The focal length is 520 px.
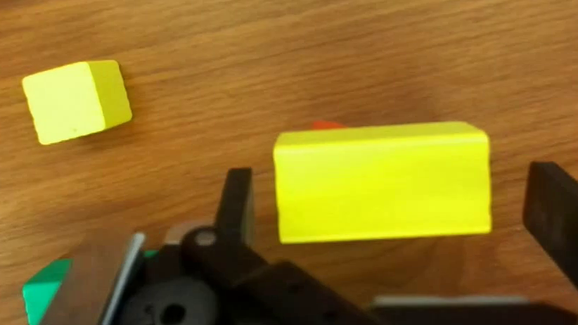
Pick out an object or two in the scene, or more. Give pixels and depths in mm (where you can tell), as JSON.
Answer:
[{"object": "yellow block", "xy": [382, 183], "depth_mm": 157}, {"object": "orange block", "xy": [327, 124]}]

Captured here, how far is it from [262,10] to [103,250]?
0.146m

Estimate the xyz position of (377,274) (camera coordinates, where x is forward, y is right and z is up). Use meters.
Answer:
(0.244, 0.041, -0.052)

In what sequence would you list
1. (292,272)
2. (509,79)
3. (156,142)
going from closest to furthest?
(292,272)
(509,79)
(156,142)

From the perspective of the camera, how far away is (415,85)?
224 millimetres

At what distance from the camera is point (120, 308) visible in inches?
3.86

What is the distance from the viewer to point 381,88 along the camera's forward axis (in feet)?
0.740

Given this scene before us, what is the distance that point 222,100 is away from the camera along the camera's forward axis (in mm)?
233

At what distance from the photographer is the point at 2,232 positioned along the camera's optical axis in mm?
257

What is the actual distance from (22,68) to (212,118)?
0.298ft

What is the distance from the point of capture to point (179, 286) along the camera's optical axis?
11.2cm

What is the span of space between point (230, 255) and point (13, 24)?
0.615ft

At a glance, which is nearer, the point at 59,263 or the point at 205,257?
the point at 205,257

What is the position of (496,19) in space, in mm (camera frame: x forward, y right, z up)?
(215, 89, 61)

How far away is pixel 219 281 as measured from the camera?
10.2 cm

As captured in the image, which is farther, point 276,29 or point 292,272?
point 276,29

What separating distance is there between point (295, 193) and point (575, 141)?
0.140m

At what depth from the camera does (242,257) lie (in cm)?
10.8
